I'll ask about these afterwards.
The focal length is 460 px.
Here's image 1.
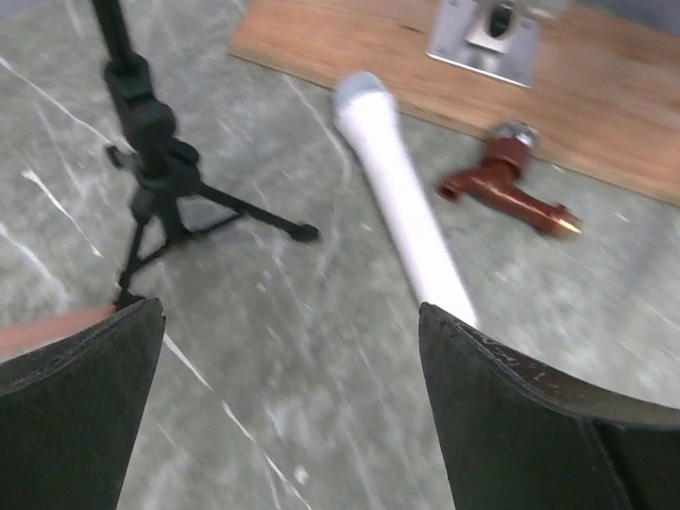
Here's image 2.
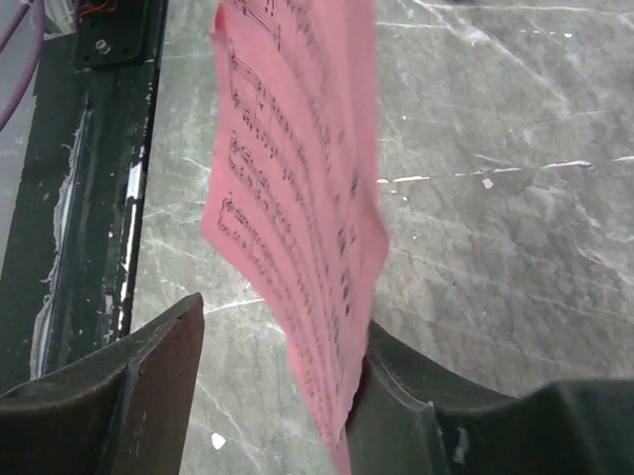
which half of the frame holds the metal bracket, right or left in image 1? right
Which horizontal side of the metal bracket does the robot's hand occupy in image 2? right
